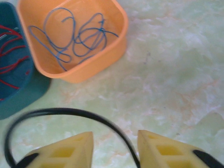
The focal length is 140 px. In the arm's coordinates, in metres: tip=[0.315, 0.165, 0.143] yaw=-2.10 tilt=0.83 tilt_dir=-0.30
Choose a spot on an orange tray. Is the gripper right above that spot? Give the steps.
Orange tray: at (117, 42)
Spot straight below the gripper: (136, 136)
Error right in the image: about -0.009 m
Error up in the image: about 0.126 m
Image right, in the arm's axes = (cos(yaw), sin(yaw)) = (cos(-2.10), sin(-2.10)) = (-0.505, -0.863)
Image up, in the arm's axes = (-sin(yaw), cos(yaw)) = (0.863, -0.505)
Move = error right * image right + error up * image up = -0.009 * (-0.505, -0.863) + 0.126 * (0.863, -0.505) = (0.113, -0.056) m
Target = tip + move = (0.315, 0.165) + (0.113, -0.056) = (0.428, 0.109) m
Length of the move = sqrt(0.113^2 + (-0.056)^2) = 0.126 m
Lined up (within 0.02 m)? 0.126 >= 0.02, so no
